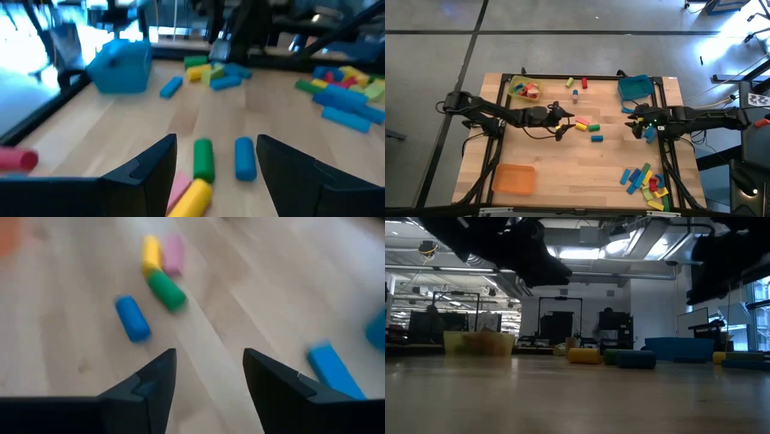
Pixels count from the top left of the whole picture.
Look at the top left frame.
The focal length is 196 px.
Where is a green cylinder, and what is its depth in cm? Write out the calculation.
Position in the image: (203, 159)
Opposite edges: (193, 160), (213, 160)
Span in pixels = 213 - 193 = 20 px
Actual span ≈ 2.8 cm
Distance = focal length * actual span / span in pixels = 196 * 2.8 / 20 = 27.4 cm
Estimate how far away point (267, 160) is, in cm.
9.1
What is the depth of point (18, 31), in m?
2.95
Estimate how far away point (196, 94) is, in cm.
44.9
